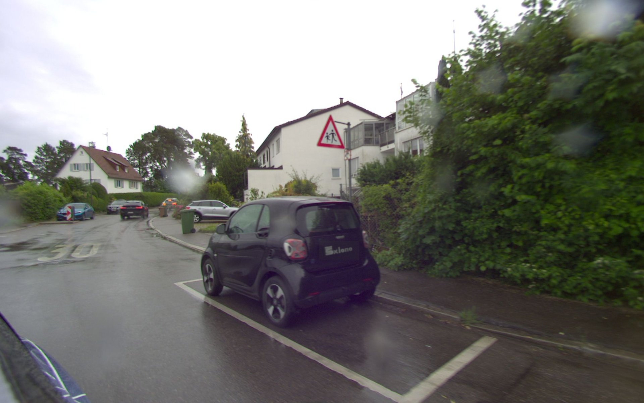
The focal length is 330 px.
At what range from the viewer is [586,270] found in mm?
4491

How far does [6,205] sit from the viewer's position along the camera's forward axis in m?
22.7

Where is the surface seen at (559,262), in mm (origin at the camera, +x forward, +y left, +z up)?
(4607, -3343, -831)

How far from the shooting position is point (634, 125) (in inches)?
166

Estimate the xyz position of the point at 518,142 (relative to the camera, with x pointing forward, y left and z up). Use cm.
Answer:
(523, -314, 88)

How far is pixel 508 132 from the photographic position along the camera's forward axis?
5114 mm

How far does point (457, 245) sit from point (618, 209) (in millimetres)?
2260

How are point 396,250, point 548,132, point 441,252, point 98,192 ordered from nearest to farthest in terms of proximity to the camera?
1. point 548,132
2. point 441,252
3. point 396,250
4. point 98,192

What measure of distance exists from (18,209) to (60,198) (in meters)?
6.39

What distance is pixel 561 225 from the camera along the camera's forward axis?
456cm

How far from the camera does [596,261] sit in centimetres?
452

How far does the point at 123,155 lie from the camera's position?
252 feet

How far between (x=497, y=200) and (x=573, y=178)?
1139 millimetres

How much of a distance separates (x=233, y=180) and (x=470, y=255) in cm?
2887

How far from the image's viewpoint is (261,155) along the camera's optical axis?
40449mm

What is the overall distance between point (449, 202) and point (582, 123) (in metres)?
2.14

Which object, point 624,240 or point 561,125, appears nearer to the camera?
point 624,240

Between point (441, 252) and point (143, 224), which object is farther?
point (143, 224)

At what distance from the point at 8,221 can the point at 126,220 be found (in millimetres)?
7438

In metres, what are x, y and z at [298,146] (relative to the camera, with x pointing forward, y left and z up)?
(29.47, 1.68, 4.56)

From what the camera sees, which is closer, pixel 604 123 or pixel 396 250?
pixel 604 123

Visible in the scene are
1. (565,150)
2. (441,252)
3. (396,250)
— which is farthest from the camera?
(396,250)

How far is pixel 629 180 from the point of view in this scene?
4.22 meters
